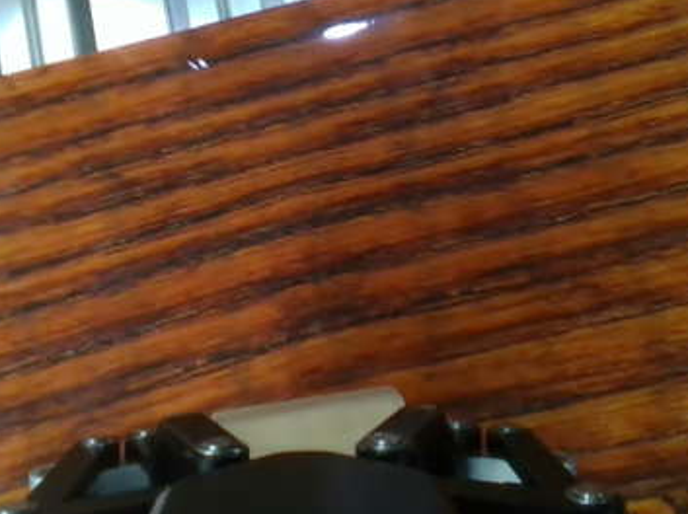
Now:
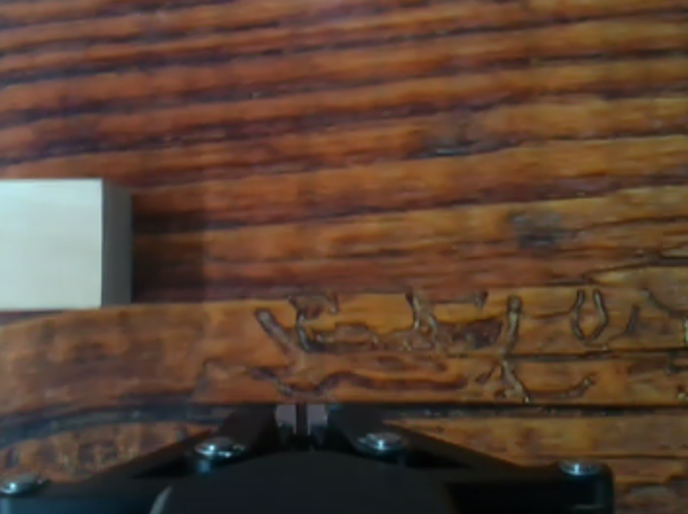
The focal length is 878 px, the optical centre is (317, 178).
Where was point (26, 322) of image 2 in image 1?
out of view
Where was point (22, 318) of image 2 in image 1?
out of view
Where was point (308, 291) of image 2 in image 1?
[684, 479]
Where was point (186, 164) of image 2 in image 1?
[486, 323]
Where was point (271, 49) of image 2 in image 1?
[571, 157]
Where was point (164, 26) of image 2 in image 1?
[426, 145]
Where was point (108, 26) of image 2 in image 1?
[353, 155]
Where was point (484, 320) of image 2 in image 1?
out of view
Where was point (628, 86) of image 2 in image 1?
out of view
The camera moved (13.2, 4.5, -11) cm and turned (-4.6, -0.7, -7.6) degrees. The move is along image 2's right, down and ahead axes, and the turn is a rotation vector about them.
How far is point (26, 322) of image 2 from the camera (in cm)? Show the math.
Same point in image 1: out of view, so can't triangulate
Depth by eye ~ 44.9 cm
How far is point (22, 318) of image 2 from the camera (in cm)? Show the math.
Same point in image 1: out of view, so can't triangulate
Depth by eye ~ 45.0 cm
